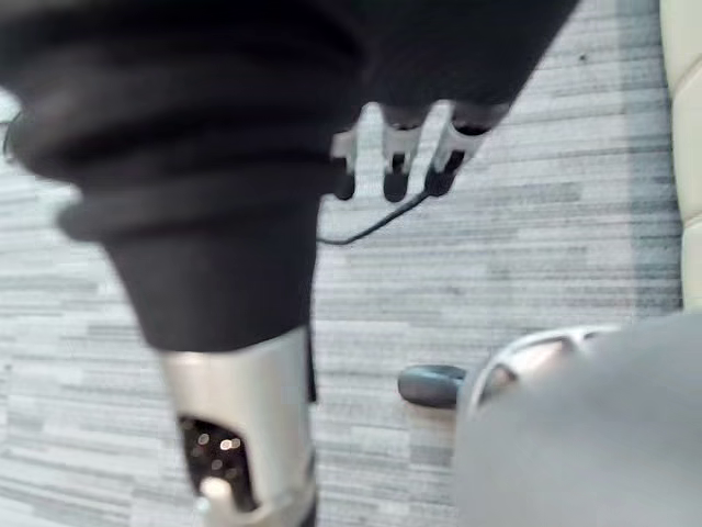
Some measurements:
Pixel (661, 77) has a depth from the camera of 52 centimeters.
Relative to the camera, pixel (372, 485) sits at a depth of 55 centimeters.
The camera is separated from pixel (397, 27) by 5 centimeters.
Looking at pixel (409, 139) and pixel (307, 447), the camera sits closer to pixel (307, 447).
Measured from the camera, pixel (221, 489) is 6 centimeters away.
